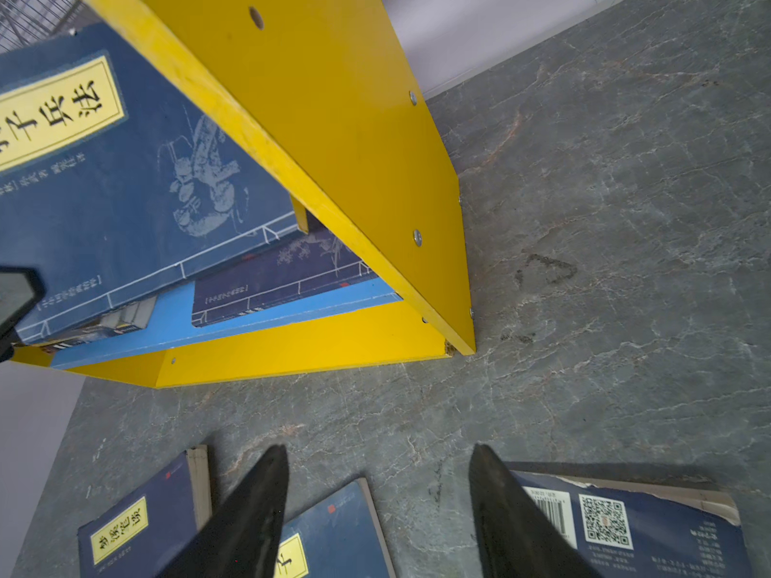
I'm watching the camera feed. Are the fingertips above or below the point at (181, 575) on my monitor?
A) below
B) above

B)

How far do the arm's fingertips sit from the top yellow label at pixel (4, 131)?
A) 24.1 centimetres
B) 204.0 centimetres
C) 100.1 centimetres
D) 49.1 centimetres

A)

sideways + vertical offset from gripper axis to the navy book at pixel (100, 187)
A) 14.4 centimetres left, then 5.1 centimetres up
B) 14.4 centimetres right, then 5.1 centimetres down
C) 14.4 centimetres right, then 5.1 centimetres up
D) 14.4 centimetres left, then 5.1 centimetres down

A)

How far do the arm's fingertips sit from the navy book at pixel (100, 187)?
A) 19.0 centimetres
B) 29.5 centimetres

A)

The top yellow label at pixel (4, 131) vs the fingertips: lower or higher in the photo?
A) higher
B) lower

A)

